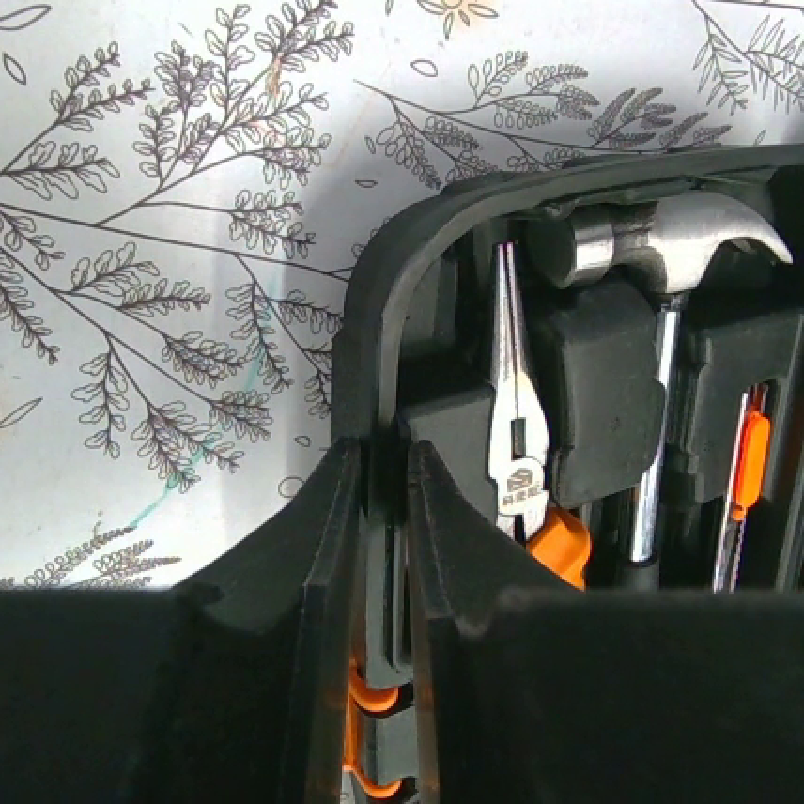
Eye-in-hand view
If a marble started at the hammer near (667, 239) and rolled straight toward the left edge of the photo, would it cross the photo's centre line? yes
If the gripper slid straight sideways into the hammer near (667, 239), which side of the hammer near (667, 239), as the camera sees it, would take the hit, left or right? left
